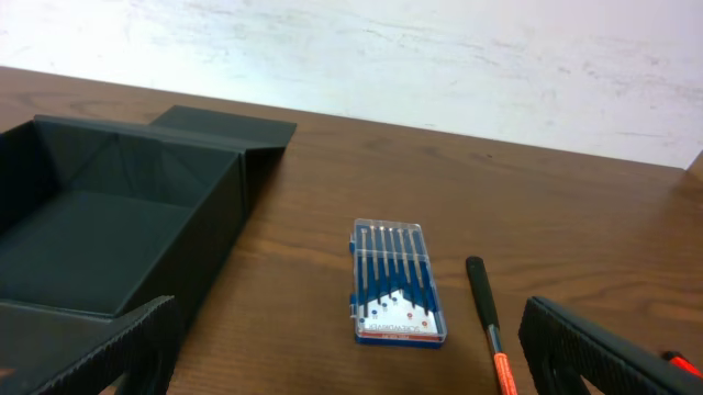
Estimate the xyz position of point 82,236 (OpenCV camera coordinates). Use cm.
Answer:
(-23.8, 3.6, 31.6)

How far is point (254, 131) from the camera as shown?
1.675ft

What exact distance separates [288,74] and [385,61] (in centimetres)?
15.1

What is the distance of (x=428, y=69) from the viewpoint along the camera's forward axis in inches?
21.05

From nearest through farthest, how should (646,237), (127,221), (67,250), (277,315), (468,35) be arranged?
(277,315)
(67,250)
(127,221)
(646,237)
(468,35)

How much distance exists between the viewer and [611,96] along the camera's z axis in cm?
54.3

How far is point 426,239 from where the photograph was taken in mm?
377

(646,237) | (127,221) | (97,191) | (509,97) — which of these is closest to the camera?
(127,221)

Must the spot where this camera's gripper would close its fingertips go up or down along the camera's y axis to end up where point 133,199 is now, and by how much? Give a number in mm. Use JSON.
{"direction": "up", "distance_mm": 32}

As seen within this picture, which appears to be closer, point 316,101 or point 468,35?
point 468,35

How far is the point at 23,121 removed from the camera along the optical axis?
18.46 inches

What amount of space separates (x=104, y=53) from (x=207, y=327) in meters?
0.53

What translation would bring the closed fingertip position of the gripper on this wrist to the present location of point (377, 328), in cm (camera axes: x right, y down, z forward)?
(2.3, 6.9, 18.4)

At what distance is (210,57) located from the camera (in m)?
0.55

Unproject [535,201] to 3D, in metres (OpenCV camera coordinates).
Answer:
(0.246, 0.007, 0.466)

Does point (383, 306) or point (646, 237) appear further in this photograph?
point (646, 237)

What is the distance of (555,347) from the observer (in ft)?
0.26

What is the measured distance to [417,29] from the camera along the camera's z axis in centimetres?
50.2

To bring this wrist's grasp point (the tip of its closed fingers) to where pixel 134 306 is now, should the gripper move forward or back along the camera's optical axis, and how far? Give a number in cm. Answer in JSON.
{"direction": "forward", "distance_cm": 9.1}

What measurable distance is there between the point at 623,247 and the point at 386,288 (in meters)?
0.30

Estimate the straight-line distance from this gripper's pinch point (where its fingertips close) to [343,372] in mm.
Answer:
180

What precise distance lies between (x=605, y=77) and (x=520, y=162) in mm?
174

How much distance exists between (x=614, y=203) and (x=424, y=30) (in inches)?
14.05

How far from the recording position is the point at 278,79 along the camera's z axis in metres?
0.56

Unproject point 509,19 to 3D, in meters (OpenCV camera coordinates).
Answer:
(0.223, -0.246, 0.491)

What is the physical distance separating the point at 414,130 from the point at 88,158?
1.483 feet

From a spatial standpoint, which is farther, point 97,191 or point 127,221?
point 97,191
